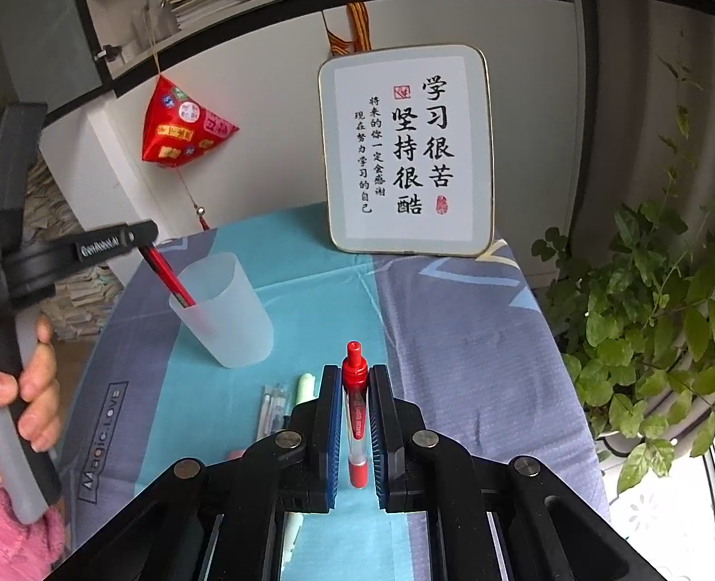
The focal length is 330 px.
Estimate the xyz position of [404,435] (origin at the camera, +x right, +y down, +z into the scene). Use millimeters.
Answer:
(12, 38, 81)

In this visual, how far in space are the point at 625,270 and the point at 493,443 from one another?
0.33 meters

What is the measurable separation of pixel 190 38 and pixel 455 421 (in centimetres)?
76.6

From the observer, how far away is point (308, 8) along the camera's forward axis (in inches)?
17.42

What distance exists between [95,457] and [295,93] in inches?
26.38

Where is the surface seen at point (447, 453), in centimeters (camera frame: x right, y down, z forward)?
(2.2, 4.0, 7.2)

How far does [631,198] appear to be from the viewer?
0.52 meters

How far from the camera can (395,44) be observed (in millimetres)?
489

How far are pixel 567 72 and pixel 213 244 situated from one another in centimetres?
78.0

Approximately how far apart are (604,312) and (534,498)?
454mm

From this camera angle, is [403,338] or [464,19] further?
[464,19]

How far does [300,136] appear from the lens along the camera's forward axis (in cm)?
62.1

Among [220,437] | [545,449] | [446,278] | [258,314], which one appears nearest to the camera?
[545,449]

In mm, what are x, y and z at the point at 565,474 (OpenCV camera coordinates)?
(150, 132, 177)

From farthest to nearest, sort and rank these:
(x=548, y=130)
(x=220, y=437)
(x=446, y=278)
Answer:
(x=548, y=130) → (x=446, y=278) → (x=220, y=437)

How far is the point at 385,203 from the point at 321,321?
14.9 cm

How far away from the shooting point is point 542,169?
2.166 ft

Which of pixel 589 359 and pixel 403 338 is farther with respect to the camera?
pixel 589 359

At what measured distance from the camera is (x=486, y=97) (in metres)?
0.28

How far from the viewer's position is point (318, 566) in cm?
17.1

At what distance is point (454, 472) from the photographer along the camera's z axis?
65 mm

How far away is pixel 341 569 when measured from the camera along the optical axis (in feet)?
0.55

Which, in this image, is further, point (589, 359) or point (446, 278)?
point (589, 359)
